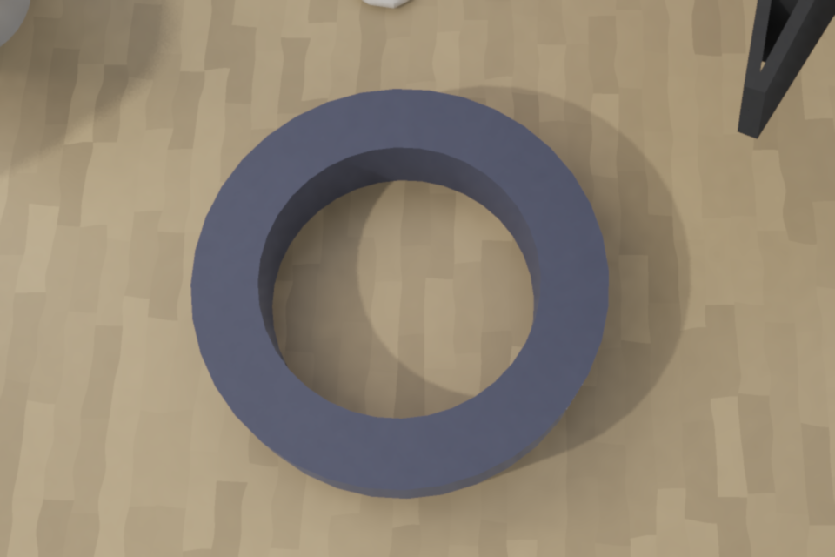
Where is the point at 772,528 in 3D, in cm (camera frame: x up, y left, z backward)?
(-6.7, -9.6, -28.0)

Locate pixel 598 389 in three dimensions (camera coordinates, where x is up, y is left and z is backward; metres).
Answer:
(-0.031, -0.051, -0.293)

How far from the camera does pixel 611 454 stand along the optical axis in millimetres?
287

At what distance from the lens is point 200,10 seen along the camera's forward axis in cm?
33.3

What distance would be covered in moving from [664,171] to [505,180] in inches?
2.20

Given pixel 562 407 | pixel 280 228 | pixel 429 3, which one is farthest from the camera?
pixel 429 3

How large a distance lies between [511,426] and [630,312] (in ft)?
0.186

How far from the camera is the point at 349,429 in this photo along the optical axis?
268 mm

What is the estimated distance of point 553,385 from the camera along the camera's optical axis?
0.269m

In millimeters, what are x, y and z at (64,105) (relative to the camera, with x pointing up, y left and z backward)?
(54, 110, -324)

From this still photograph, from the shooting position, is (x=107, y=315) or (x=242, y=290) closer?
(x=242, y=290)

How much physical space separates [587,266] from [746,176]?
67 millimetres

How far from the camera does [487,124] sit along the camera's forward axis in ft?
0.957

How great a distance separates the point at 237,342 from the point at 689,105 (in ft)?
0.505

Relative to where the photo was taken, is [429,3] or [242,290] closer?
[242,290]

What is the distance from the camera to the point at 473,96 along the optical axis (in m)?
0.321

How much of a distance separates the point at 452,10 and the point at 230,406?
145 millimetres

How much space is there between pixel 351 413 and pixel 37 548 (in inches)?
3.80

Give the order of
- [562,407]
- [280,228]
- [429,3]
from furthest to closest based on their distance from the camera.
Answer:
1. [429,3]
2. [280,228]
3. [562,407]

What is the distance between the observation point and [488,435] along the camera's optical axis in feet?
0.873

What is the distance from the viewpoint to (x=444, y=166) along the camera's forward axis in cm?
29.8

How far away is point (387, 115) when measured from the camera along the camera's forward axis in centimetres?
29.3
